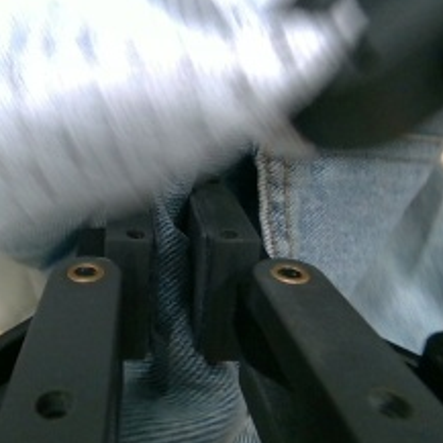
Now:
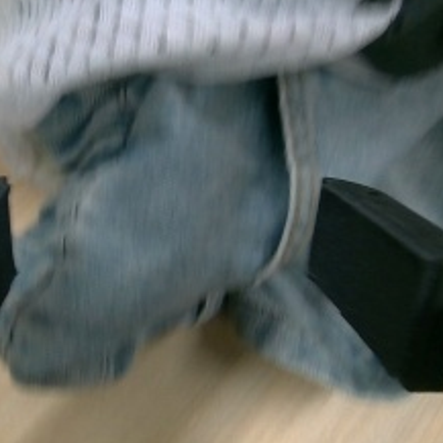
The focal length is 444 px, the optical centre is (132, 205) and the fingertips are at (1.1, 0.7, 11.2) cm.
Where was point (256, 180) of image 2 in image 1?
[179, 303]
